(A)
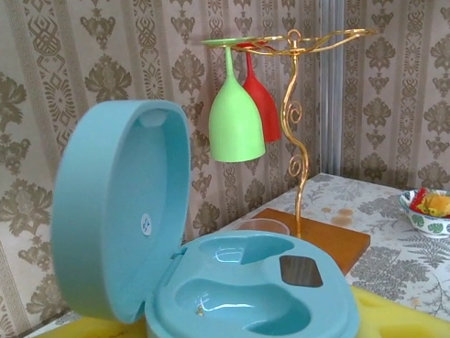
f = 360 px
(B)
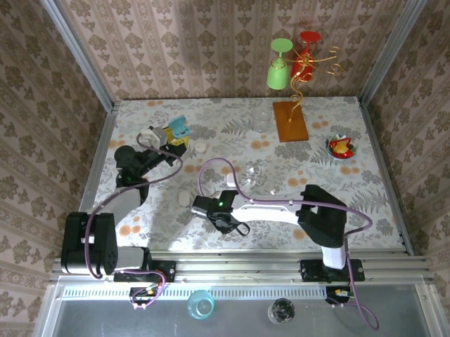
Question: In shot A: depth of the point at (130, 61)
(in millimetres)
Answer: ~524 millimeters

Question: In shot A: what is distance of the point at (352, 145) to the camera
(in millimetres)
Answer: ~908 millimeters

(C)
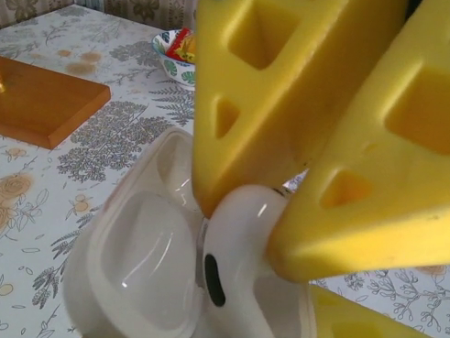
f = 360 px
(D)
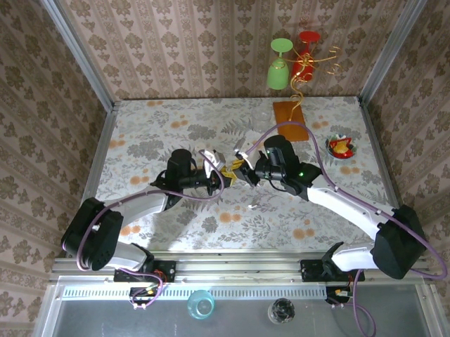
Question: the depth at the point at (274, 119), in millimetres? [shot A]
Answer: ~625 millimeters

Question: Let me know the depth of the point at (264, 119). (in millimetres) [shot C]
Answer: ~55 millimeters

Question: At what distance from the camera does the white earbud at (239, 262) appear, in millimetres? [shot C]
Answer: ~54 millimeters

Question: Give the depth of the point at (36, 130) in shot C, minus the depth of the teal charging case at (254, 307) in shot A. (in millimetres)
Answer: 308 millimeters

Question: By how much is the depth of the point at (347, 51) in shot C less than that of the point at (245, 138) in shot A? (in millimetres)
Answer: 453 millimeters

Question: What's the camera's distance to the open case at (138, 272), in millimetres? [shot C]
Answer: ~54 millimeters

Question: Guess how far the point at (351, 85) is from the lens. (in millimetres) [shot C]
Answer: ~73 millimeters

